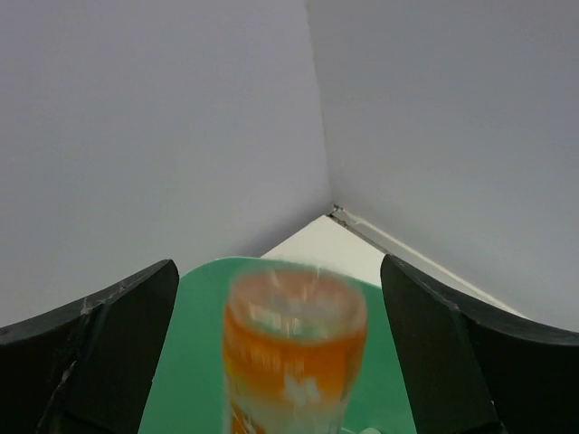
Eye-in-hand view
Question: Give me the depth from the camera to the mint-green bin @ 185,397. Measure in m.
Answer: About 0.292 m.

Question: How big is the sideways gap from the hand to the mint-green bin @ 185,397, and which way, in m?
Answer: Left: 0.081 m.

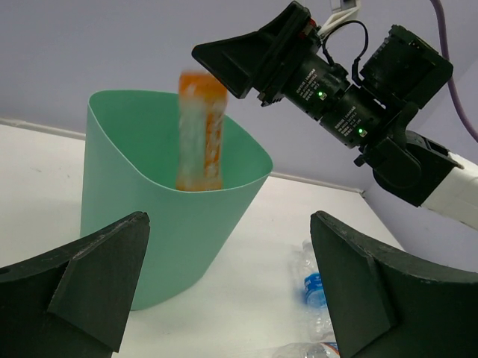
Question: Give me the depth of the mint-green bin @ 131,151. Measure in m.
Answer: About 0.445 m.

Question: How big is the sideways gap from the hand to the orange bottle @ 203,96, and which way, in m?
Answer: Left: 0.035 m.

